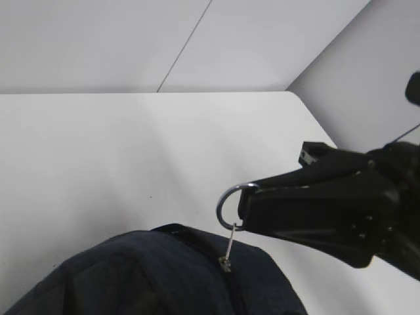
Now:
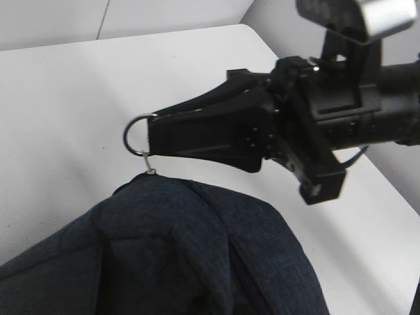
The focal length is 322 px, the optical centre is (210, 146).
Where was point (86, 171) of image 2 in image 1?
[130, 215]
